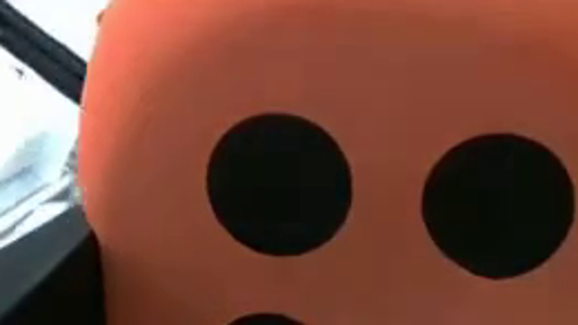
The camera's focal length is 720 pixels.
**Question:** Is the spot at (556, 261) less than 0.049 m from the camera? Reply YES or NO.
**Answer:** NO.

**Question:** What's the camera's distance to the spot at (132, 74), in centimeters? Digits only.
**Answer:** 8.0

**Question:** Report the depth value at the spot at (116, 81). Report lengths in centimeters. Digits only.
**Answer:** 8.1

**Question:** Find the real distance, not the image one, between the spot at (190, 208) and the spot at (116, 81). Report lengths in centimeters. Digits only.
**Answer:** 1.7

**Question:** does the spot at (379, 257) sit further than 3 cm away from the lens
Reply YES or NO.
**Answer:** YES.

